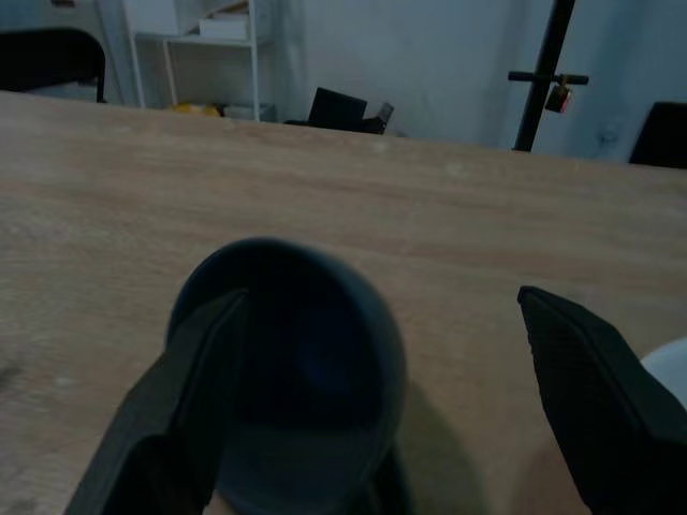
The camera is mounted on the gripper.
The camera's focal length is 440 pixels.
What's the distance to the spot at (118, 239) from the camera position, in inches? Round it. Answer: 12 in
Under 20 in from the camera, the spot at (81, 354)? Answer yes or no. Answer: yes
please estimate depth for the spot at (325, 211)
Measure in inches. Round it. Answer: 14 in
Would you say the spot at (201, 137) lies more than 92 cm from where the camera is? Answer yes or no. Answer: no
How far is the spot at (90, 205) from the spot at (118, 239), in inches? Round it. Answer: 3 in
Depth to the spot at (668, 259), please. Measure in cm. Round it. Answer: 30 cm
